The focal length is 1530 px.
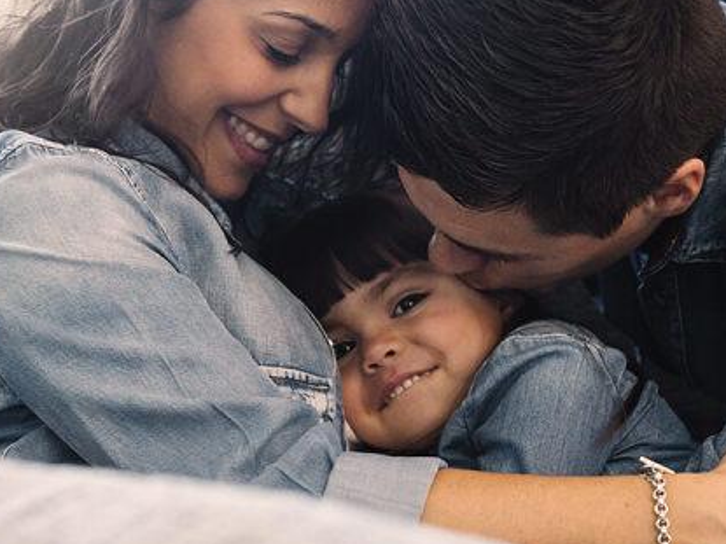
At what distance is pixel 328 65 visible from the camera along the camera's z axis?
50.6 inches

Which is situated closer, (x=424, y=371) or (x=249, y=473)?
(x=249, y=473)

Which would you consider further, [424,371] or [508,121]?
[424,371]

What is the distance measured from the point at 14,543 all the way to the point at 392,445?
993 millimetres

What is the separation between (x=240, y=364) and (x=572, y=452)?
334 millimetres

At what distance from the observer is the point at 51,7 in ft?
4.21

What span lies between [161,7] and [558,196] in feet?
1.19

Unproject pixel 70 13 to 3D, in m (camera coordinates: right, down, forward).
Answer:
(-0.24, -0.21, 1.26)

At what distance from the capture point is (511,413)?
4.22 ft

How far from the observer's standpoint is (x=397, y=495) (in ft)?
3.49

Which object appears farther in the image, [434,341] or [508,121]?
[434,341]

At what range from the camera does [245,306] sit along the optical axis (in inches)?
46.8

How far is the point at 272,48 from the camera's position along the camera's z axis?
125cm

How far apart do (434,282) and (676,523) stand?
428mm

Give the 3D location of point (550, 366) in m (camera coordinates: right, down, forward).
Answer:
(0.16, 0.08, 1.28)

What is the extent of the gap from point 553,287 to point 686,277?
131mm

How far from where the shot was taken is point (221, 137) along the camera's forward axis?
1.32 meters

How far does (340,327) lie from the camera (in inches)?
57.4

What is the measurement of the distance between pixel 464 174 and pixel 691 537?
12.8 inches

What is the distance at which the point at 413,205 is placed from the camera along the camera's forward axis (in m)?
1.39

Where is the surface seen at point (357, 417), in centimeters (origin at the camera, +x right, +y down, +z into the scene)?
(0, 13, 141)
